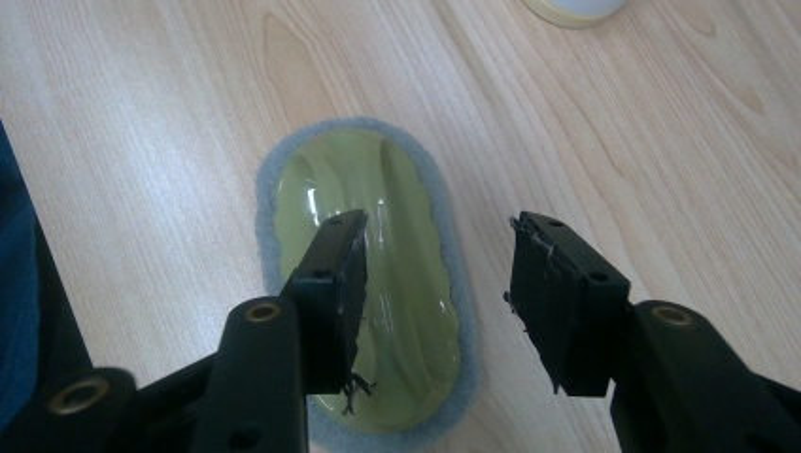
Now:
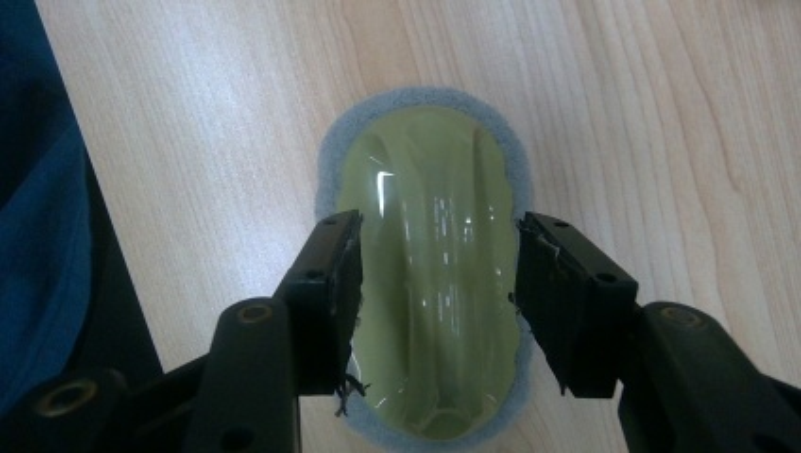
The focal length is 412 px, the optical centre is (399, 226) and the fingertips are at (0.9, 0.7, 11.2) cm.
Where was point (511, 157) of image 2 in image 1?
[422, 165]
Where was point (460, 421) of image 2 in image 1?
[411, 404]
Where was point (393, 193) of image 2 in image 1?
[321, 205]
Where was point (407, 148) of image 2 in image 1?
[329, 160]
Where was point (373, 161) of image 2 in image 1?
[302, 181]
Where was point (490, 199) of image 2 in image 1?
[408, 200]
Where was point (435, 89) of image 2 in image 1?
[350, 119]
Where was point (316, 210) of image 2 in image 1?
[257, 232]
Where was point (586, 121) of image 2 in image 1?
[485, 135]
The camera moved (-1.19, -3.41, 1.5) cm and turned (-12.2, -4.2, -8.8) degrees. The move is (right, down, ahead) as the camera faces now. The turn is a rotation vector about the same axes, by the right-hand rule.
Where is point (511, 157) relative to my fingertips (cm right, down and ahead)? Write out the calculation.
Same point in image 1: (422, 165)
Lens distortion: small
Corrected for the turn = (422, 165) rotated by (12.2, 4.2, 8.8) degrees = (471, 77)
Parallax in y = 77 - 157 = -80 px
Pixels from centre = 77 - 226 = -149 px
Depth = (focal length · move down - pixels from centre · move ahead) / parallax = (412 · (-3.41) - (-149) · 1.5) / (-80) = (-1404.92 - (-223.5)) / (-80) = -1181.42 / (-80) = 14.8 cm
Right of the camera = (x - centre x) · depth / focal length = (511 - 399) · 14.8 / 412 = 4.0 cm
Down from the camera = (y - centre y) · depth / focal length = (157 - 226) · 14.8 / 412 = -2.5 cm
Offset = (right, down, depth) - fingertips = (4.0, -2.5, 14.8) - (0.9, 0.7, 11.2) = (3.1, -3.2, 3.6) cm
Would the fingertips close on that exact spot? no
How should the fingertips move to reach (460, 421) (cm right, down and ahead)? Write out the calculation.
Same point in image 1: (411, 404)
Lens distortion: small
Corrected for the turn = (411, 404) rotated by (12.2, 4.2, 8.8) degrees = (420, 310)
Parallax in y = 310 - 421 = -111 px
Pixels from centre = 310 - 226 = 84 px
Depth = (focal length · move down - pixels from centre · move ahead) / parallax = (412 · (-3.41) - 84 · 1.5) / (-111) = (-1404.92 - 126) / (-111) = -1530.92 / (-111) = 13.8 cm
Right of the camera = (x - centre x) · depth / focal length = (460 - 399) · 13.8 / 412 = 2.0 cm
Down from the camera = (y - centre y) · depth / focal length = (421 - 226) · 13.8 / 412 = 6.5 cm
Offset = (right, down, depth) - fingertips = (2.0, 6.5, 13.8) - (0.9, 0.7, 11.2) = (1.1, 5.8, 2.6) cm
Would the fingertips close on that exact spot? no
